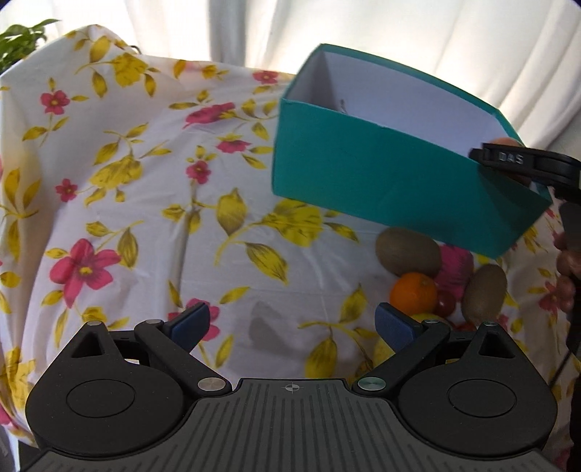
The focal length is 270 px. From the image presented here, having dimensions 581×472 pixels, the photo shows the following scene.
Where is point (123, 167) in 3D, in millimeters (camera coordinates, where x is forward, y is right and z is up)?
(280, -206, 88)

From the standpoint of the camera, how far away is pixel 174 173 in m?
0.277

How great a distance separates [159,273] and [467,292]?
28.3 cm

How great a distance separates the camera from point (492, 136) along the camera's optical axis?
0.299 m

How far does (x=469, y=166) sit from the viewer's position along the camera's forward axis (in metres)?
0.182

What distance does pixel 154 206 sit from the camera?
0.251 m

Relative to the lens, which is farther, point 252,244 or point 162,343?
point 252,244

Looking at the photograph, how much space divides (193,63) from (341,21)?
255 mm

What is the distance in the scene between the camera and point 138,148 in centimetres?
30.1

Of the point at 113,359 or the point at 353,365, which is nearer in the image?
the point at 113,359

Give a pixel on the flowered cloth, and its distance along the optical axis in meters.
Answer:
[145, 218], 0.242 meters

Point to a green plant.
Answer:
[20, 39]

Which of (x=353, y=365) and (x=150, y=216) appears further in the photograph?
(x=150, y=216)

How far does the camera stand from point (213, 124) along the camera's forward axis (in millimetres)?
332

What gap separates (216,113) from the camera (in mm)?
349

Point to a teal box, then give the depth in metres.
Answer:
(381, 173), 0.218 metres

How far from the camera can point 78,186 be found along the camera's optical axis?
25.5 centimetres

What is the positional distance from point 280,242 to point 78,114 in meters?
0.318

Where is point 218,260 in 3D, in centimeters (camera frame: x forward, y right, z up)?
(23.0, -6.3, -1.8)

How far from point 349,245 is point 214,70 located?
0.372 metres
